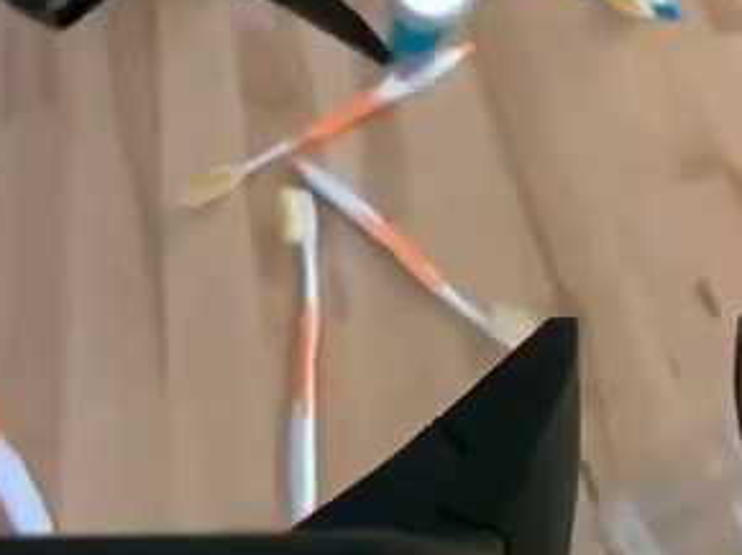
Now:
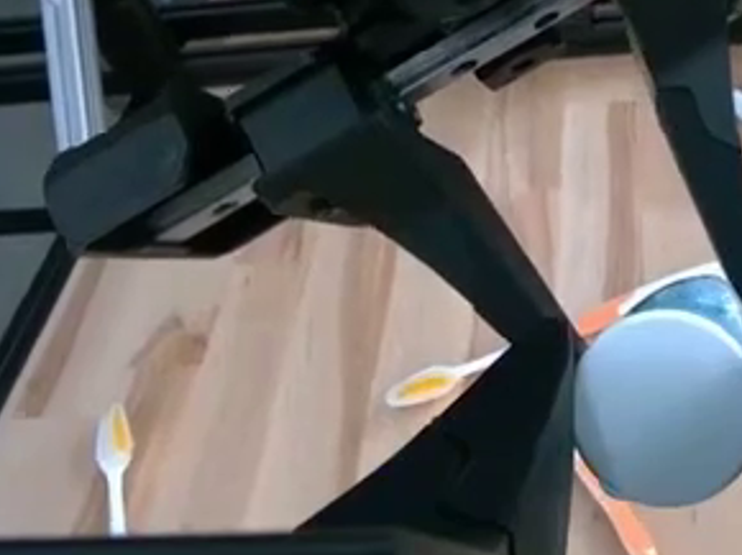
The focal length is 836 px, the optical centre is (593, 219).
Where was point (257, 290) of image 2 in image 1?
[26, 141]
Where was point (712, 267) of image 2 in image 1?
[448, 54]
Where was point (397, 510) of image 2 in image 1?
on the gripper
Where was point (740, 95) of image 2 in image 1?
out of view
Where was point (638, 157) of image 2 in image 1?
out of view
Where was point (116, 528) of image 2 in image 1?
out of view
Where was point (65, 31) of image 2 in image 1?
out of view
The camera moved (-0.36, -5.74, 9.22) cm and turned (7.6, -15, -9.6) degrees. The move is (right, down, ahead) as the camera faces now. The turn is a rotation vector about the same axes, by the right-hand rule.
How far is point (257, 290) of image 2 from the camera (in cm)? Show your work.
Same point in image 1: (26, 141)
Lens distortion: too large to triangulate
Depth by eye ≈ 44.3 cm
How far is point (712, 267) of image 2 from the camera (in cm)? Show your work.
Same point in image 1: (448, 54)
Lens distortion: small
Corrected for the turn = (448, 54) rotated by (-7.6, 15, 9.6) degrees = (688, 165)
Shift in y = 165 − 267 = -102 px
Pixels from centre = 165 − 219 = -54 px
Depth = (focal length × move down − pixels from centre × move ahead) ÷ shift = (836 × (-5.74) − (-54) × 9.22) ÷ (-102) = (-4798.64 − (-497.88)) ÷ (-102) = -4300.76 ÷ (-102) = 42.2 cm
